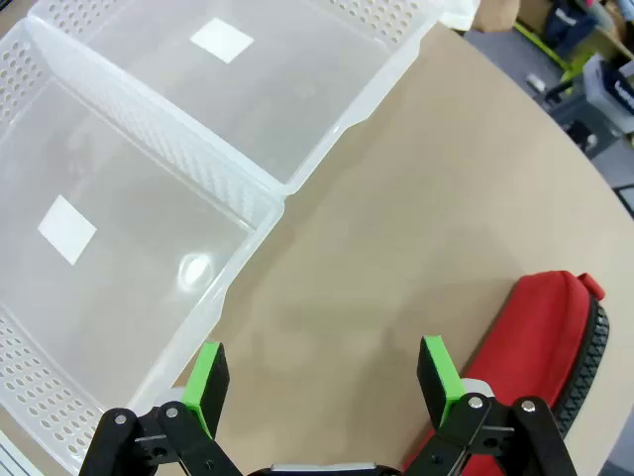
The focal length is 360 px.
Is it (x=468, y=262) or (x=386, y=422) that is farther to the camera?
(x=468, y=262)

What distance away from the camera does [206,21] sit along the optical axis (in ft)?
0.915

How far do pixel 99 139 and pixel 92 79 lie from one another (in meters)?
0.055

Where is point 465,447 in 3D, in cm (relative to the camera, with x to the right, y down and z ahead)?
(3.6, 5.0, 7.4)

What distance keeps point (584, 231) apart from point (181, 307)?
1.300 feet

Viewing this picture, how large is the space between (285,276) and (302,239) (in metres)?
0.030

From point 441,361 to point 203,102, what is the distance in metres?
0.256

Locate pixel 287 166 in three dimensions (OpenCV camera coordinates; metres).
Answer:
(-0.024, -0.059, 0.270)

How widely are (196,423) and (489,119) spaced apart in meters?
0.346

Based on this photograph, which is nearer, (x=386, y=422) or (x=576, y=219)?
(x=386, y=422)

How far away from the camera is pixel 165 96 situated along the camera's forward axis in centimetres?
26.3

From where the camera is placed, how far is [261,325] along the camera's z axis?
0.251 m

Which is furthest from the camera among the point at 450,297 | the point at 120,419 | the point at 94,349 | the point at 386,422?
the point at 450,297

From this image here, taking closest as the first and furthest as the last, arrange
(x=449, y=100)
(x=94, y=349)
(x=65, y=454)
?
1. (x=65, y=454)
2. (x=94, y=349)
3. (x=449, y=100)

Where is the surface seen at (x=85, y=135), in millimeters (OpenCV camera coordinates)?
(-194, -90, 247)

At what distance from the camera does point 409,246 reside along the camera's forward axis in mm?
277

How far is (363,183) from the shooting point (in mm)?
279

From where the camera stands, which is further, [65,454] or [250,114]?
[250,114]

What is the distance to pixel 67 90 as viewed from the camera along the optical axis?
24.9cm

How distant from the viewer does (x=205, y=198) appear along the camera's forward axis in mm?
256

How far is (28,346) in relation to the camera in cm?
20.9

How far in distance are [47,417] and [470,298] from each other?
32.9 centimetres

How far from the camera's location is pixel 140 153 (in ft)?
0.830
